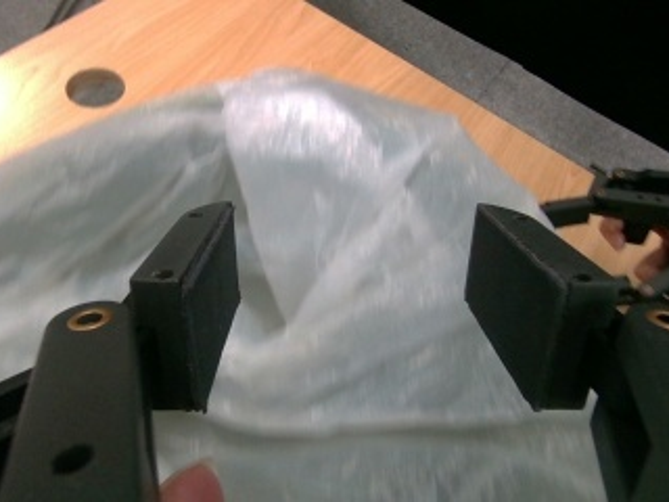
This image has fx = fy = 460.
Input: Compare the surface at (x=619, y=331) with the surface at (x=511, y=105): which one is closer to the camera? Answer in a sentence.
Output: The surface at (x=619, y=331) sits closer.
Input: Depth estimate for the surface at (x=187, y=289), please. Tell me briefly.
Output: Approximately 7.6 cm.
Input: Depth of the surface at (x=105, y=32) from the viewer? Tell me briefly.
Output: Looks like 43.7 cm.
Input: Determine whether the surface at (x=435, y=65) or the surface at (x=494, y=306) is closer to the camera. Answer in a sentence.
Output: The surface at (x=494, y=306) is closer to the camera.
